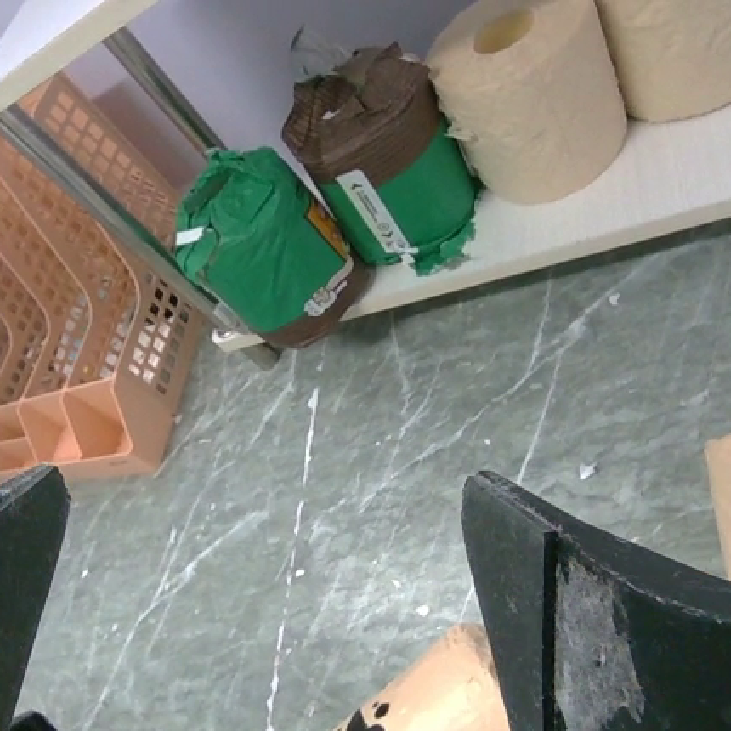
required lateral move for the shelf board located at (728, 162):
Right.
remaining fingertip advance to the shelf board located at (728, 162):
305 mm.
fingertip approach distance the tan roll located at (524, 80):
342 mm.
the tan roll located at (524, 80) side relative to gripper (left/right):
Right.
